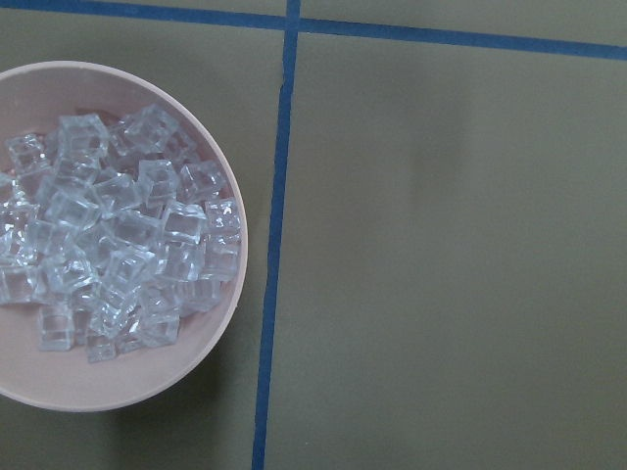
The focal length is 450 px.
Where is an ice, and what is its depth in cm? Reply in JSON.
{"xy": [186, 219], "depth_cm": 29.8}
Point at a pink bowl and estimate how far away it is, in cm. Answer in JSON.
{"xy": [46, 90], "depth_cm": 26.9}
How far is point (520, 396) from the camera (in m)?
0.365
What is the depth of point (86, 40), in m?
0.341
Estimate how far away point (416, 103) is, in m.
0.345
